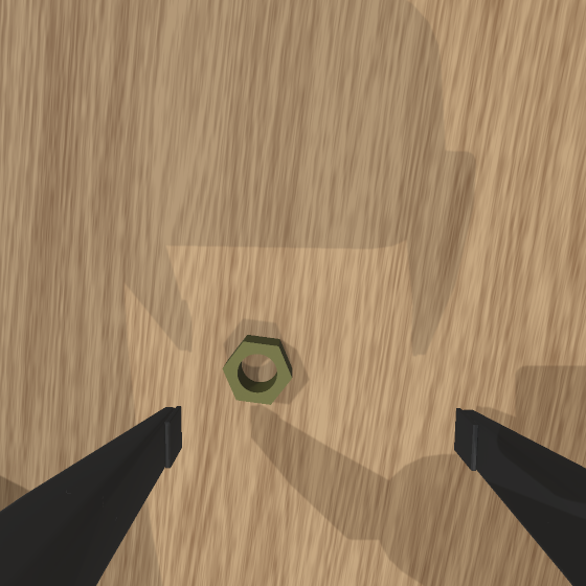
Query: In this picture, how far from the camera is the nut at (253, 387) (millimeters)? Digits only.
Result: 180
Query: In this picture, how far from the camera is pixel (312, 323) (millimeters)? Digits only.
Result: 185
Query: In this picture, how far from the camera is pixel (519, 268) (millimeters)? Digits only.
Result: 181
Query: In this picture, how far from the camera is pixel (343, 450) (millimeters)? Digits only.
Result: 192
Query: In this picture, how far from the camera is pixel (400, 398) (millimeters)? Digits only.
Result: 188
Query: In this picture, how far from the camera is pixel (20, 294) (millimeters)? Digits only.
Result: 184
